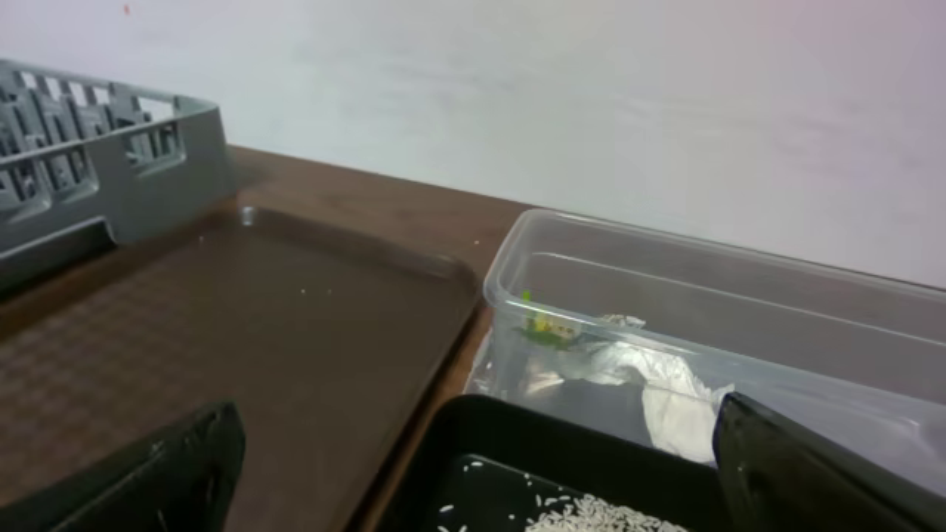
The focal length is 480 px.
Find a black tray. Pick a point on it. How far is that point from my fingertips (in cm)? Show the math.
Where the fingertips would meet: at (467, 440), depth ≈ 9.5 cm
Black tray: at (577, 463), depth ≈ 26.4 cm
Ahead = object depth - fingertip depth = 26.4 - 9.5 = 16.9 cm
Right of the fingertips ≈ 6.0 cm
Down from the fingertips ≈ 7.5 cm
Distance = √(ahead² + right² + down²) = √(16.9² + 6.0² + 7.5²) = 19.4 cm
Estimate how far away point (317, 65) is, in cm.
61.2
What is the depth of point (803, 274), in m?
0.323
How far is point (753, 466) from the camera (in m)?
0.080
